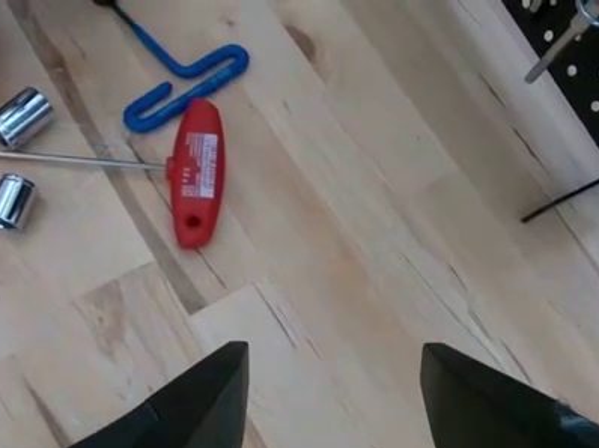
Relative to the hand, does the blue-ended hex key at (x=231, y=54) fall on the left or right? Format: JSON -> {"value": "left"}
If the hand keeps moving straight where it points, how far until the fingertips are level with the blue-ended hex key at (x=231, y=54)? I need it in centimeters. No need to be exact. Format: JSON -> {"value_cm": 19}
